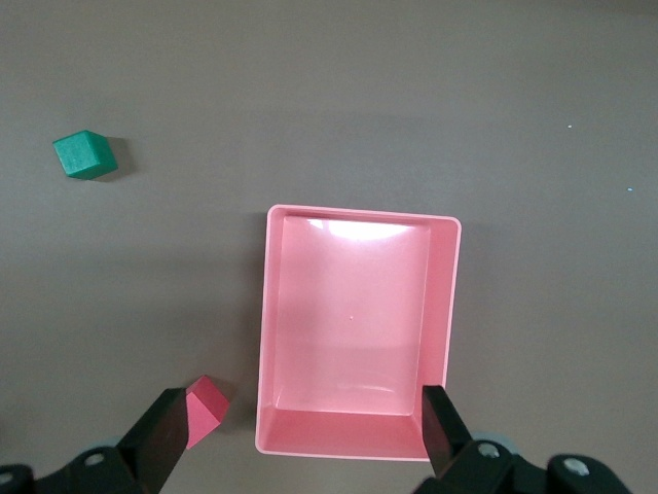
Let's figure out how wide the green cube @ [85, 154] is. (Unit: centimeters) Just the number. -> 6
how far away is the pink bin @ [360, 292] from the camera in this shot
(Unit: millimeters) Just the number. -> 592
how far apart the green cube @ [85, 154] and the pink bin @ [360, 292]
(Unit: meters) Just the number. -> 0.42
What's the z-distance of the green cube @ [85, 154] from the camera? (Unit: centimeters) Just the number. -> 52
